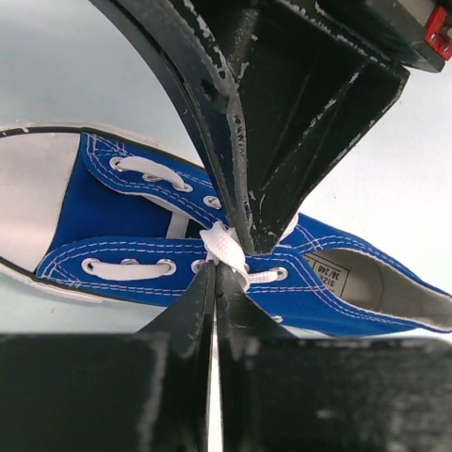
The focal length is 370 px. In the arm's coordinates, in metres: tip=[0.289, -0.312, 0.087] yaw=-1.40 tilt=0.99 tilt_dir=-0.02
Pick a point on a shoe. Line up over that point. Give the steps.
Shoe: pixel (88, 214)
Where the gripper would land: (181, 267)
Gap right in the image ≈ -0.050 m
Gap up in the image ≈ 0.026 m
Image right, in the arm's axes = (cos(yaw), sin(yaw)) = (cos(-1.40), sin(-1.40)) = (0.170, -0.985)
Image up, in the arm's axes = (-sin(yaw), cos(yaw)) = (0.985, 0.170)
Move = gap right · image right + gap up · image up = -0.050 · (0.170, -0.985) + 0.026 · (0.985, 0.170) = (0.017, 0.054) m
Target = tip + move = (0.289, -0.312) + (0.017, 0.054) = (0.306, -0.258) m
Distance to move = √(0.017² + 0.054²) = 0.057 m
Lined up before moving (within 0.02 m)? 0.057 ≥ 0.02, so no
